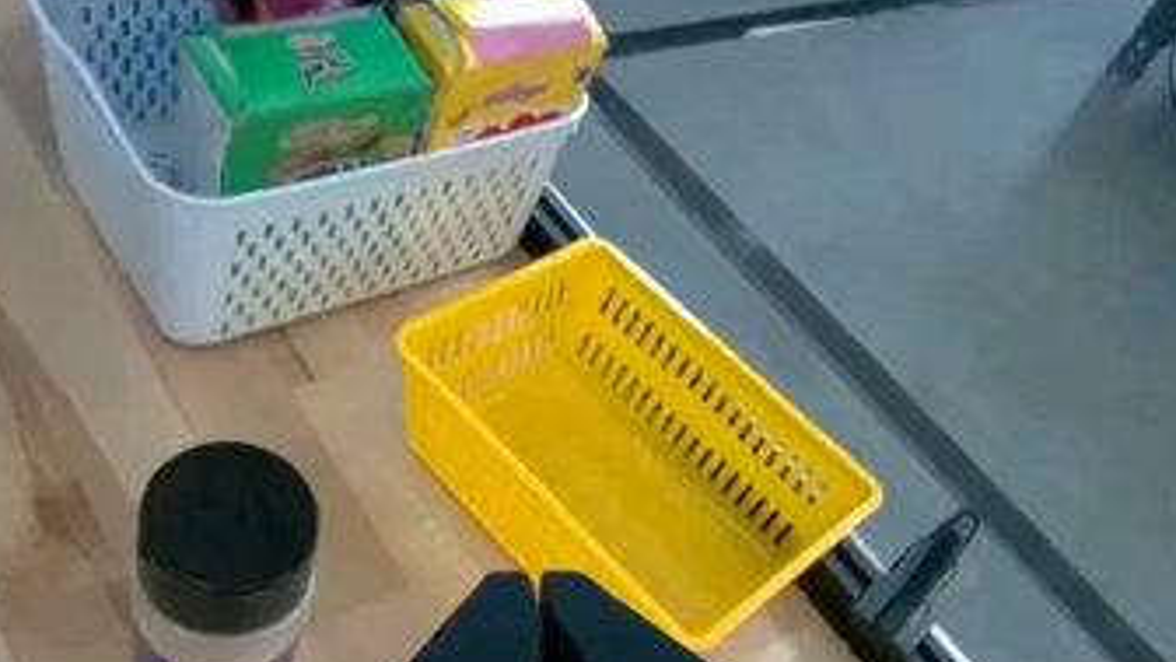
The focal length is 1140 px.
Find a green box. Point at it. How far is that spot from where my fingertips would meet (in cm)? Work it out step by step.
Where the fingertips would meet: at (558, 641), depth ≈ 10.9 cm
Green box: at (306, 92), depth ≈ 38.3 cm
Ahead = object depth − fingertip depth = 38.3 − 10.9 = 27.4 cm
Right of the fingertips ≈ -5.8 cm
Down from the fingertips ≈ -13.8 cm
Total distance = √(ahead² + right² + down²) = √(27.4² + (-5.8)² + (-13.8)²) = 31.2 cm
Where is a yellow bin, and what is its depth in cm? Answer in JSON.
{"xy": [649, 478], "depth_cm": 45.4}
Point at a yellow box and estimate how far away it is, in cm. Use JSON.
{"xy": [509, 43], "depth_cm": 41.4}
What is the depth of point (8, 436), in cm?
40.8
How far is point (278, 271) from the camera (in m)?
0.44
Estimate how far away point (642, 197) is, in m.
1.92
